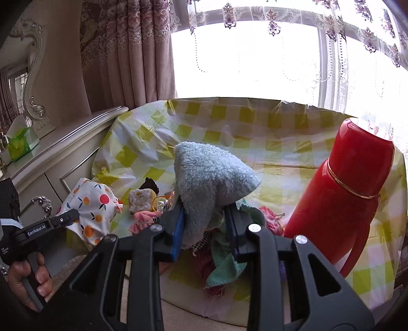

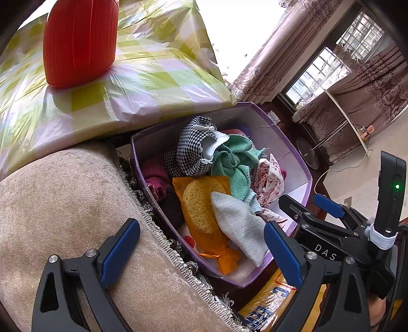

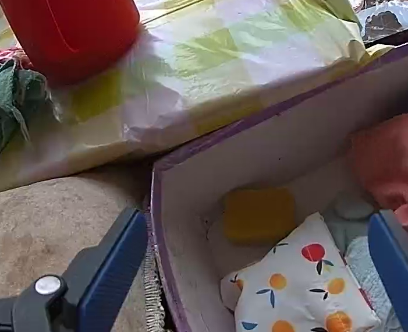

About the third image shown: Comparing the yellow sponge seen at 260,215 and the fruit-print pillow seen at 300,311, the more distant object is the yellow sponge.
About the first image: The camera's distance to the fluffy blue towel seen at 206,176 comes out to 10.1cm.
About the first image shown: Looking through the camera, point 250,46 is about 49.9cm away.
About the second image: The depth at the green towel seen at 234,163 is 26.7cm.
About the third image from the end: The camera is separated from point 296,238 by 6.5cm.
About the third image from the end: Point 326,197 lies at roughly 14.0cm from the camera.
